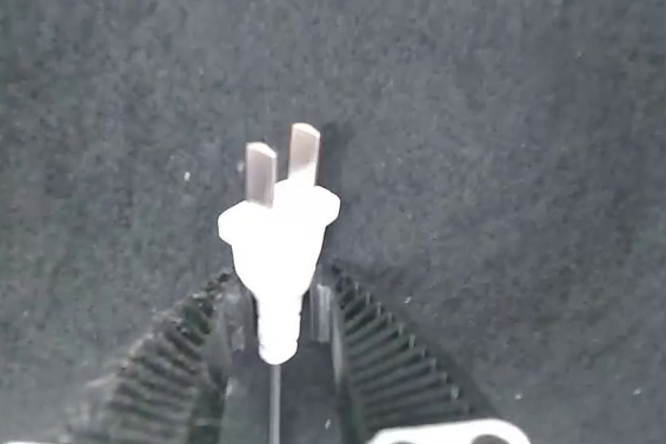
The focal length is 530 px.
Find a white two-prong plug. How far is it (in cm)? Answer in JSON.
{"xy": [274, 231], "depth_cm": 10.5}
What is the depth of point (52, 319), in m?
0.12
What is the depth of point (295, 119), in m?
0.11
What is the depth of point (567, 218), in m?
0.12
